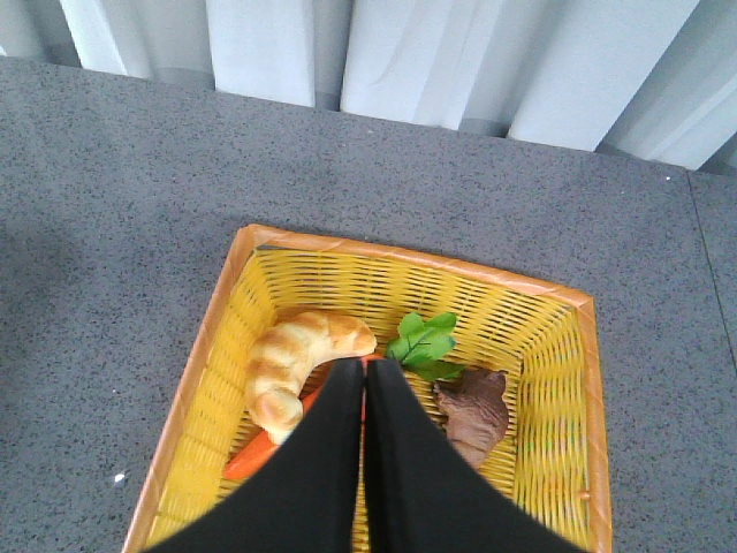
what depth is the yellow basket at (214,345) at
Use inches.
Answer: 15.5 inches
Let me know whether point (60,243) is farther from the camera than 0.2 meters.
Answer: yes
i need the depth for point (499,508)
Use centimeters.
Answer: 6.2 centimeters
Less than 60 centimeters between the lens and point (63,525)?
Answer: yes
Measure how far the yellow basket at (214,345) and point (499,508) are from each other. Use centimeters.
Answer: 35.4 centimeters
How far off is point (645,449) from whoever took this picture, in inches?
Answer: 17.9 inches
